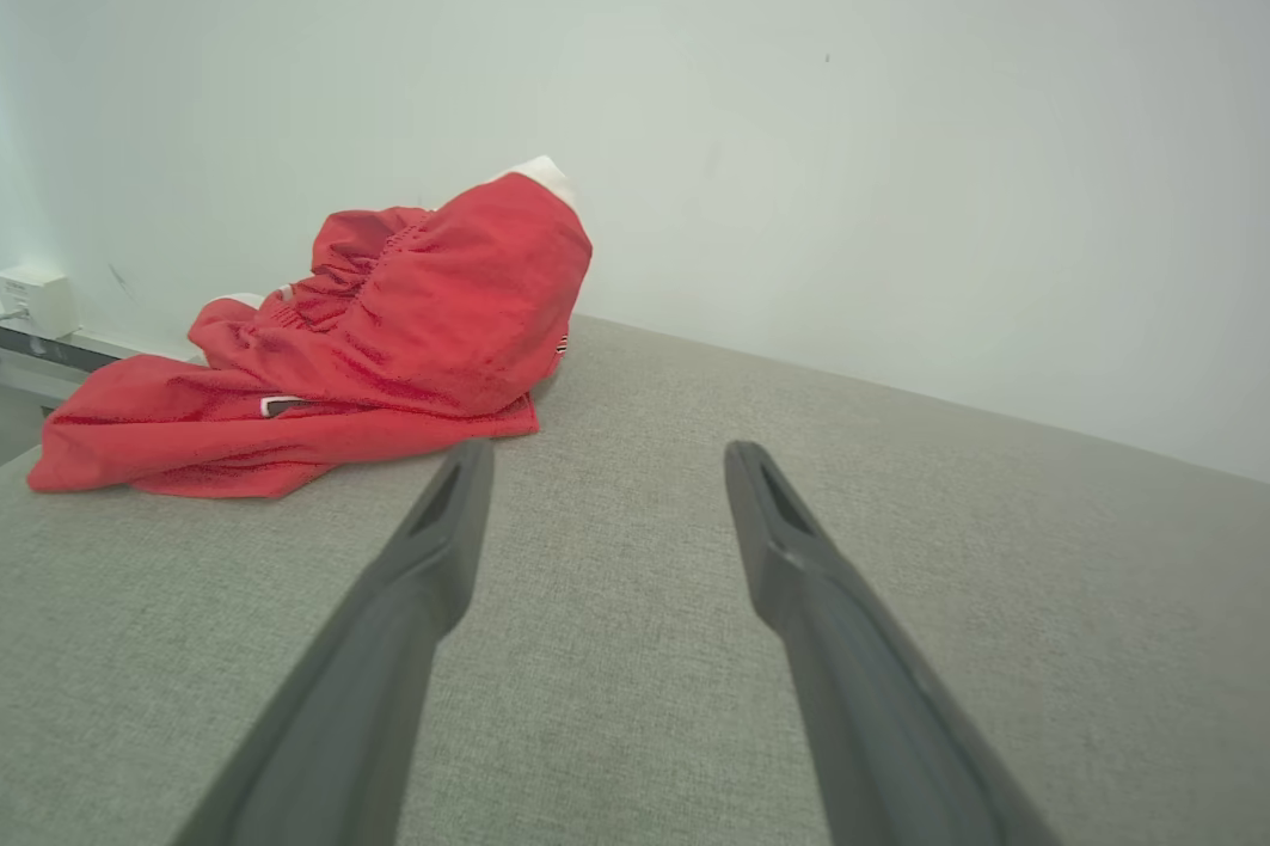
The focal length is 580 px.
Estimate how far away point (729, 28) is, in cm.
54.9
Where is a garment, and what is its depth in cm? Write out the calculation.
Position in the image: (357, 345)
Edge pixels: (43, 429), (581, 283)
Span in the image = √((581 − 43)² + (429 − 283)²) = 557 px
Actual span ≈ 26.5 cm
Distance = focal length × actual span / span in the image = 580 × 26.5 / 557 = 27.6 cm
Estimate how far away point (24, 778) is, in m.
0.170
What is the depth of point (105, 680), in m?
0.194
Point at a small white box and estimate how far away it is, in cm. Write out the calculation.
Position in the image: (35, 299)
Edge pixels: (28, 265), (46, 336)
Span in the image = √((46 − 28)² + (336 − 265)²) = 73 px
Actual span ≈ 10.4 cm
Distance = focal length × actual span / span in the image = 580 × 10.4 / 73 = 82.6 cm
